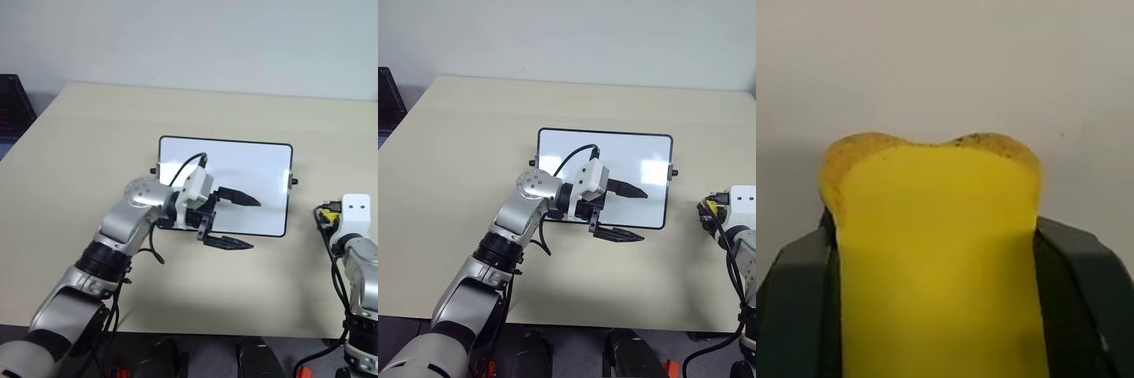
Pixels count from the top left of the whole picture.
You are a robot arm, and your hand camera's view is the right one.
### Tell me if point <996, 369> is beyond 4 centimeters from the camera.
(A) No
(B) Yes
(B) Yes

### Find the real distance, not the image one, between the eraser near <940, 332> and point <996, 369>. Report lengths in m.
0.009 meters.

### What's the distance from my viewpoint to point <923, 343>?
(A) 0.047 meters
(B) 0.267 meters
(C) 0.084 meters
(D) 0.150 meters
(C) 0.084 meters

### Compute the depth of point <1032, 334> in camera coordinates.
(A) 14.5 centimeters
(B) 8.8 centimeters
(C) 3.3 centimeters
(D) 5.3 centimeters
(B) 8.8 centimeters

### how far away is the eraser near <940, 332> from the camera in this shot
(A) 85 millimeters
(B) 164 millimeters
(A) 85 millimeters

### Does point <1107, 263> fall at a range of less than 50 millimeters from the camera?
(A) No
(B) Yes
(A) No

